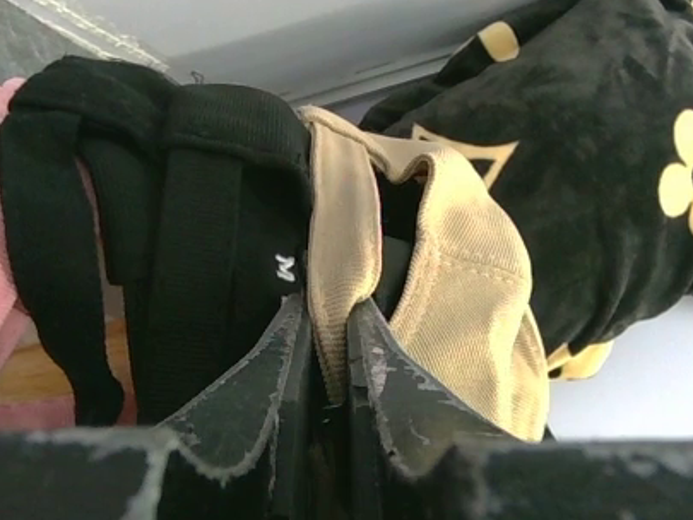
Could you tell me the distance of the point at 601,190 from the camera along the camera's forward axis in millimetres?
589

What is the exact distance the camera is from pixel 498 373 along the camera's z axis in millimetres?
156

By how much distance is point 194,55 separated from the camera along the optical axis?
0.657m

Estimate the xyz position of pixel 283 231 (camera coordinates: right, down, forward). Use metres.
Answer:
(-0.015, -0.007, 0.153)

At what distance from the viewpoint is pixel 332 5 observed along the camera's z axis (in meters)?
0.624

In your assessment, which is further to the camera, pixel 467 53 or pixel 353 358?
pixel 467 53

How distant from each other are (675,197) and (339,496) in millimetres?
570

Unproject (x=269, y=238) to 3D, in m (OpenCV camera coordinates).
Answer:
(-0.018, -0.005, 0.151)

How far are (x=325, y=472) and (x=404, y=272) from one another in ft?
0.167

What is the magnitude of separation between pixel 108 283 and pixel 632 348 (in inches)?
28.52

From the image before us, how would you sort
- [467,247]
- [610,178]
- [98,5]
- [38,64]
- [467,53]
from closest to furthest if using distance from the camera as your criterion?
[467,247]
[38,64]
[98,5]
[610,178]
[467,53]

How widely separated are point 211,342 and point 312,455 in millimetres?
35

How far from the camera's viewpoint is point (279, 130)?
159 millimetres

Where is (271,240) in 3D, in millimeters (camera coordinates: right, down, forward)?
(-17, -5, 151)

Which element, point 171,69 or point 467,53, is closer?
point 171,69

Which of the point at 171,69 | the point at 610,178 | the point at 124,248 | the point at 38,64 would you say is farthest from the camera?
the point at 171,69

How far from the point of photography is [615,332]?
68.5 cm

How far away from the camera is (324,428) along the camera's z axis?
12.6 centimetres

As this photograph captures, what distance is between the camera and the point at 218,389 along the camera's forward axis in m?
0.092

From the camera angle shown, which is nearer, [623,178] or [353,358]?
[353,358]

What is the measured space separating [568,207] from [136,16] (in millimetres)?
409

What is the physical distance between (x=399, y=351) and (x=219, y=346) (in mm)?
51

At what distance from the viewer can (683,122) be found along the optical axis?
0.600m
